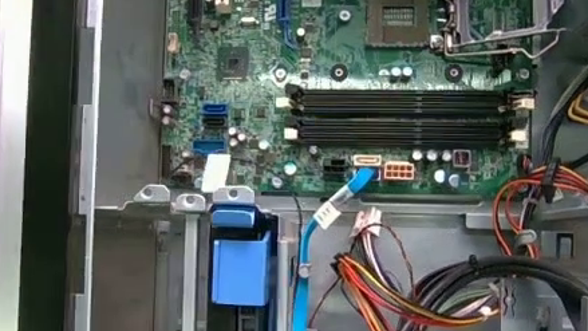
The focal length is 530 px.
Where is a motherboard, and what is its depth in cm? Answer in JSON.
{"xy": [344, 23], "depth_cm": 36.1}
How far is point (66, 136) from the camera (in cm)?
21.2
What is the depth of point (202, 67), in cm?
37.0
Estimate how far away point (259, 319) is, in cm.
22.1
